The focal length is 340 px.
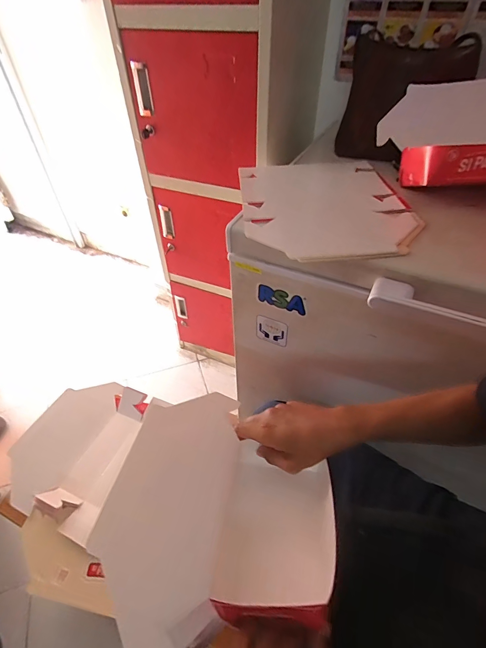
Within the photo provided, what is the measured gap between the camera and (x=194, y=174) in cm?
88.9

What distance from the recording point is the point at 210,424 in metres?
0.486

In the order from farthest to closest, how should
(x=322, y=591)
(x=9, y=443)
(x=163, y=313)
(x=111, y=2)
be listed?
1. (x=163, y=313)
2. (x=9, y=443)
3. (x=111, y=2)
4. (x=322, y=591)

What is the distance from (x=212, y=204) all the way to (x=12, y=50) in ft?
3.779

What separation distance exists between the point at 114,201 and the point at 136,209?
0.376 ft

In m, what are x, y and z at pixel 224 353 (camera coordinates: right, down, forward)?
(-0.071, 0.117, 1.315)

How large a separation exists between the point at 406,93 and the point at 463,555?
29.26 inches

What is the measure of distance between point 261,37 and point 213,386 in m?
1.019

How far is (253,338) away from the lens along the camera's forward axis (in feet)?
2.396

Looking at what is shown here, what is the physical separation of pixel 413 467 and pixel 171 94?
98.0 centimetres

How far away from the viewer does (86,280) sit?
1802 mm

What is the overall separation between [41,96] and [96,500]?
1573 millimetres

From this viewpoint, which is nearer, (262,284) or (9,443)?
(262,284)

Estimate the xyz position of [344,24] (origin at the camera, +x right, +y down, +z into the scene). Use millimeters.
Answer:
(257, -755, 849)

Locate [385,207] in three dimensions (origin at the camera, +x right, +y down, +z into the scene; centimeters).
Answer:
(25.3, -20.7, 59.6)

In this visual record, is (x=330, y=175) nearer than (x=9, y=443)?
Yes

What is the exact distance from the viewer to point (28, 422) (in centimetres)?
116.3

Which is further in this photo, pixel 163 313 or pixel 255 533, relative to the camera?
pixel 163 313

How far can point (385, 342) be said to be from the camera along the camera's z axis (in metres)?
0.574

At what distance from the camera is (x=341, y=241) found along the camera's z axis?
1.706 ft

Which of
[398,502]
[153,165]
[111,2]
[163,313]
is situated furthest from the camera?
[163,313]

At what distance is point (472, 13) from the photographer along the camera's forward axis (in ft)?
2.250

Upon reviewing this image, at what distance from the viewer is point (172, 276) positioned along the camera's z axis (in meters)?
1.121
